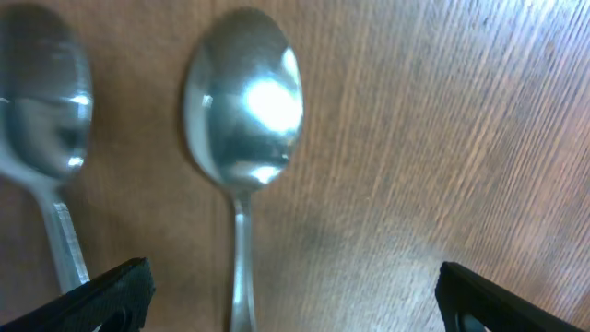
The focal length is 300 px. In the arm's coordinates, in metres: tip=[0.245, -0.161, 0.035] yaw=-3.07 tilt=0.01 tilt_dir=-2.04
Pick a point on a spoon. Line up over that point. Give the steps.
Spoon: pixel (242, 112)
Spot straight below the gripper: (292, 201)
Offset right in the image: about -0.019 m
Offset up in the image: about 0.043 m
Image right, in the arm's axes = (cos(yaw), sin(yaw)) = (cos(-3.07), sin(-3.07)) = (-0.997, -0.072)
Image up, in the arm's axes = (-sin(yaw), cos(yaw)) = (0.072, -0.997)
Move = offset right * image right + offset up * image up = -0.019 * (-0.997, -0.072) + 0.043 * (0.072, -0.997) = (0.022, -0.042) m
Target = tip + move = (0.245, -0.161) + (0.022, -0.042) = (0.267, -0.203) m
Distance to move = sqrt(0.022^2 + (-0.042)^2) = 0.047 m
Already lined up (within 0.02 m)? 0.047 >= 0.02, so no
